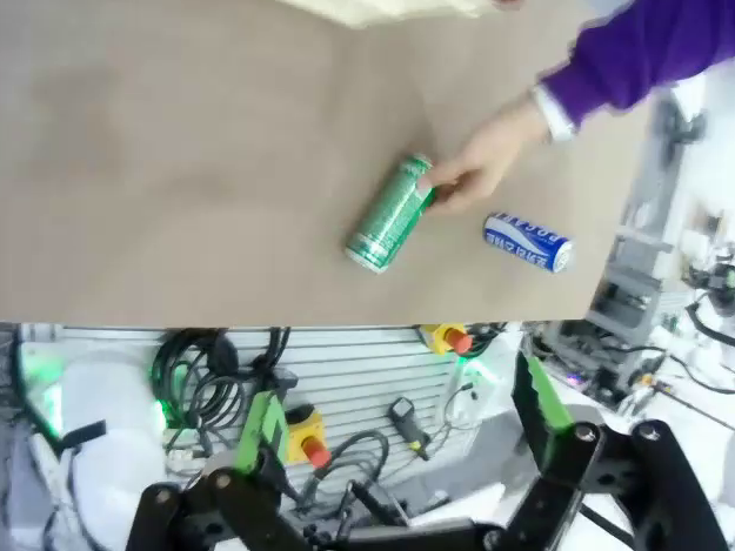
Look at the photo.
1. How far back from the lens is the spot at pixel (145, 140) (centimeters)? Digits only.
32.5
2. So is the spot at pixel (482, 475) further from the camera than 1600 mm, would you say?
yep
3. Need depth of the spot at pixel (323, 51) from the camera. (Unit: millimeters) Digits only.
383
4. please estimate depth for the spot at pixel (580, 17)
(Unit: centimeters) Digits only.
57.0
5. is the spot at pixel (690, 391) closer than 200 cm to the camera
nope
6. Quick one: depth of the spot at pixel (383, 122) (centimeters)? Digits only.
45.4
